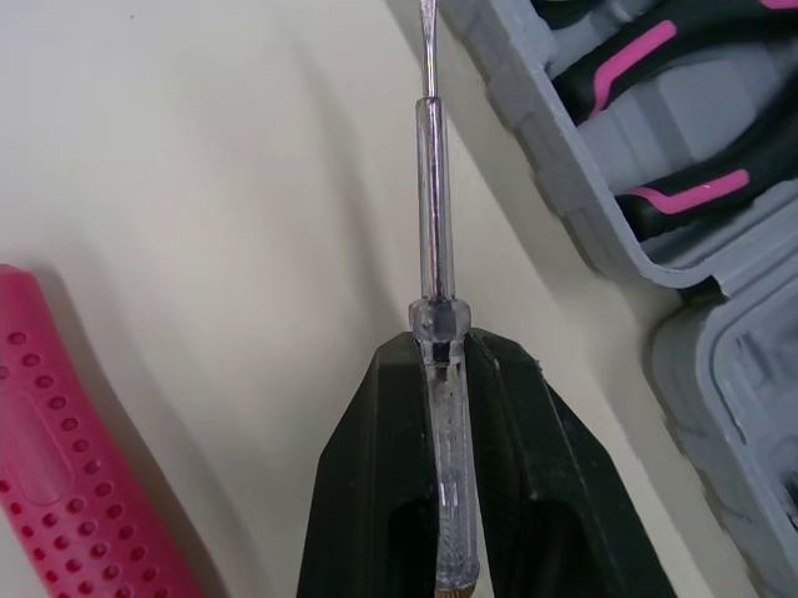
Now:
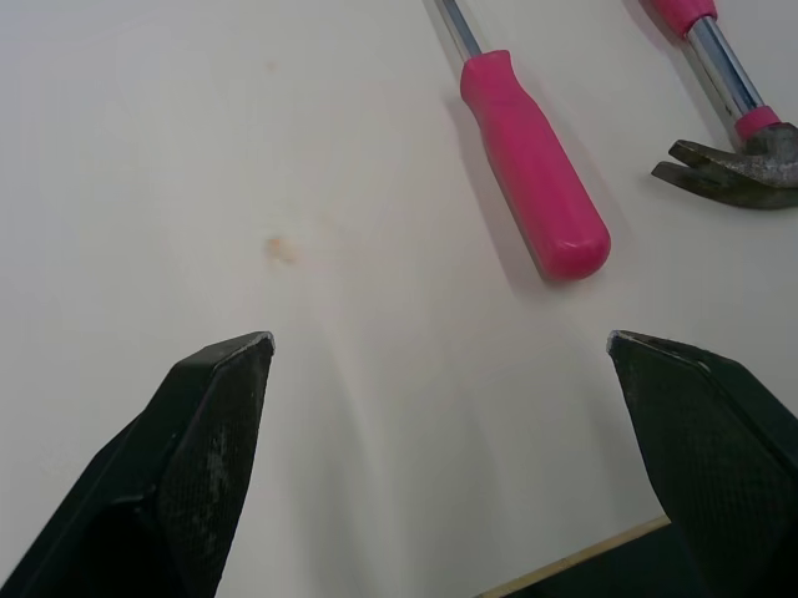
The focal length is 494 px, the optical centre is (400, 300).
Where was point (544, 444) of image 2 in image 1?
out of view
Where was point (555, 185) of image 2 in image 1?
out of view
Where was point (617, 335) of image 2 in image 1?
on the gripper
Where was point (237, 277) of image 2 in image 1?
out of view
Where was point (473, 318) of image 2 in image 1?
out of view
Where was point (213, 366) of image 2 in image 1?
on the gripper
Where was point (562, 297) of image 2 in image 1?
out of view
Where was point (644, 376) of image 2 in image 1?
on the gripper
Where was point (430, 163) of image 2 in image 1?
out of view
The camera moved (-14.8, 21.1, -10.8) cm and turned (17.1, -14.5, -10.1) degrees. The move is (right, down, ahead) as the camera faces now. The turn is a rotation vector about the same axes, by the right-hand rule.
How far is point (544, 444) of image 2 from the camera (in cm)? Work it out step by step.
Same point in image 1: out of view, so can't triangulate
Estimated depth ~ 14.4 cm
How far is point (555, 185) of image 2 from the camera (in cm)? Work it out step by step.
Same point in image 1: out of view, so can't triangulate
Estimated depth ~ 15.3 cm
